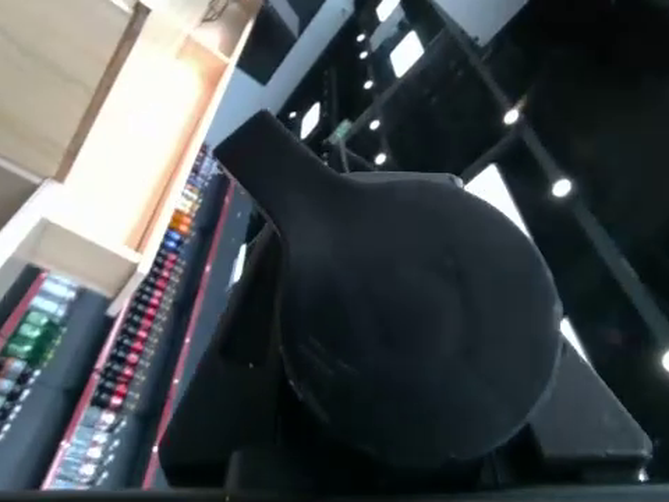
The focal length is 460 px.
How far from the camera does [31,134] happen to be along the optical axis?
23.57 inches

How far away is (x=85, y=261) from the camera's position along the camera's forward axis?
0.740 meters

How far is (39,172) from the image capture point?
628 millimetres

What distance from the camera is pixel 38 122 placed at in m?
0.589

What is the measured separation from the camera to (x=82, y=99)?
0.576 metres

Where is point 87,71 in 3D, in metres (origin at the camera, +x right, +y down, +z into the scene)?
(-0.308, -0.223, 0.556)

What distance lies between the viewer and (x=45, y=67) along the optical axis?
549 millimetres

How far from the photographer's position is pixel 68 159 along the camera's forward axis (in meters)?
0.612

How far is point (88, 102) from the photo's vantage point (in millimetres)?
580

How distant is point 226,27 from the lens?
1238mm
